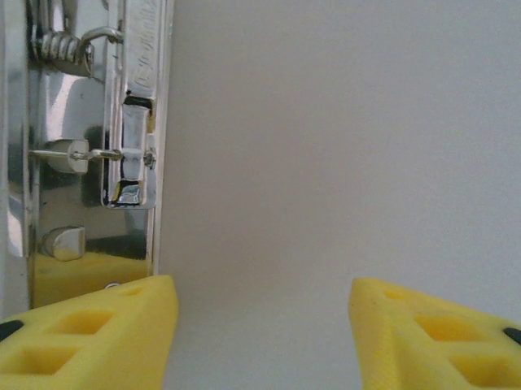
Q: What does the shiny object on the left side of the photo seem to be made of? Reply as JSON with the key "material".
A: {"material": "metal"}
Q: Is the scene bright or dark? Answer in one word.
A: Bright
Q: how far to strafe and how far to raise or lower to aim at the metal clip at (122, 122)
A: left: 0.038 metres and up: 0.048 metres
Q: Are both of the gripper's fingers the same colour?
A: Yes, both are yellow.
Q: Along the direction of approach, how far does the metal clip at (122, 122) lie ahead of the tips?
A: approximately 0.014 metres
